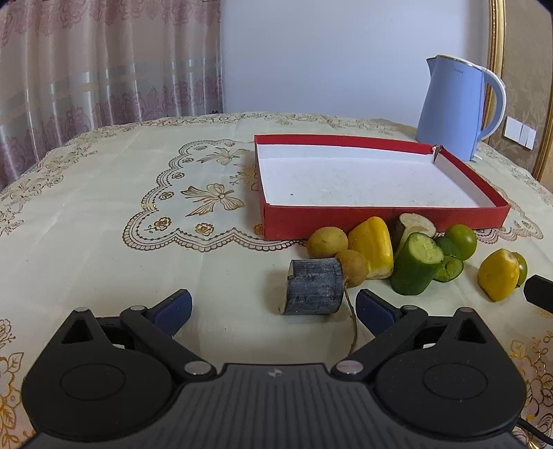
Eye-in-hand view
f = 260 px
Between the empty red tray and the dark stub, the more distant from the lens is the empty red tray.
The actual distance between the empty red tray located at (368, 178) and the dark stub located at (312, 292) is close to 22.4 cm.
Measured across, the dark stub comes to 3.4 cm.
